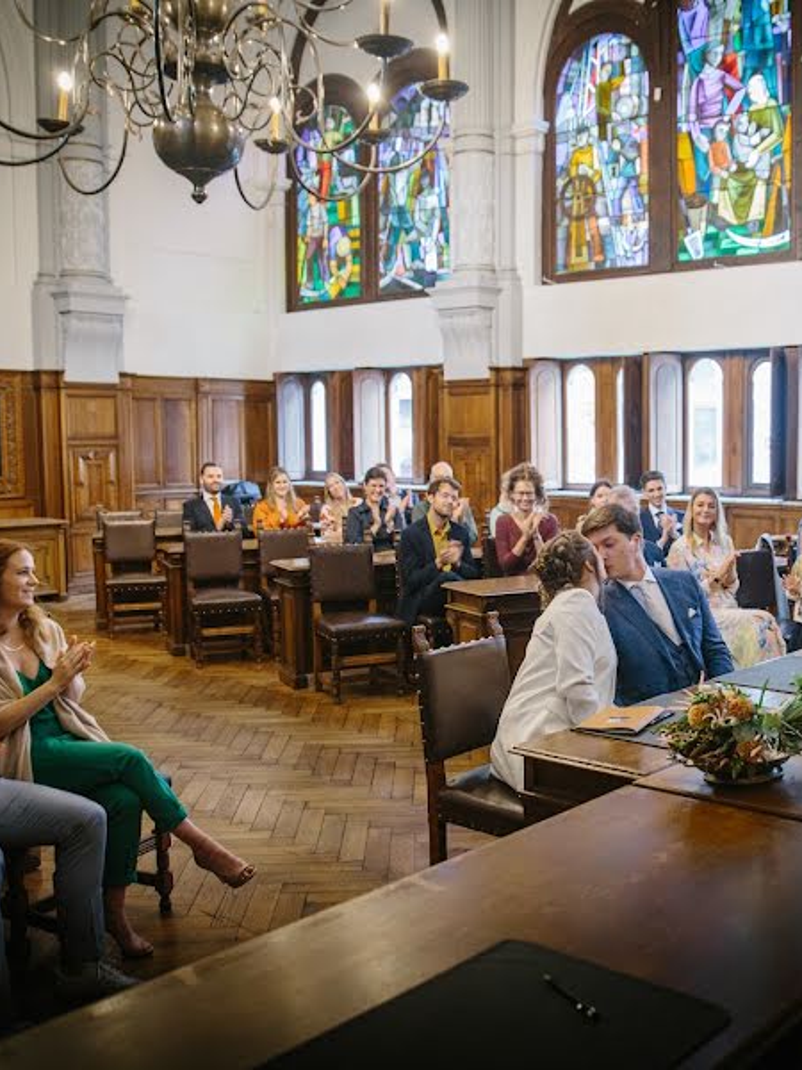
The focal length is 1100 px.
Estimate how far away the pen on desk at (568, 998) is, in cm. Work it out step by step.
Edges: (543, 975), (599, 1020)
Physical size ≈ 9.7 cm
Apparent size = √((599 − 543)² + (1020 − 975)²) = 72 px
Depth = focal length × physical size / apparent size = 1100 × 9.7 / 72 = 148.2 cm
